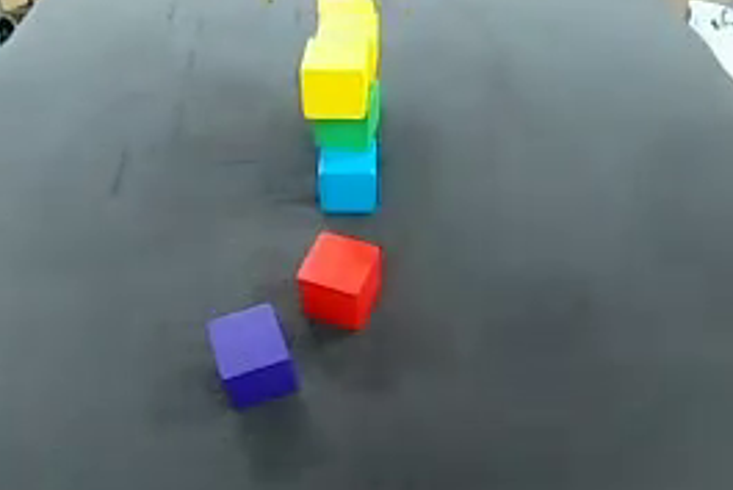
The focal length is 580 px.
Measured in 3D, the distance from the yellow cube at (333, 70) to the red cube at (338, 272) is 95 millimetres.
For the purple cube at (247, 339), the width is 31 millimetres.
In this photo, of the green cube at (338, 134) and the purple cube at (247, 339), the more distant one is the green cube.
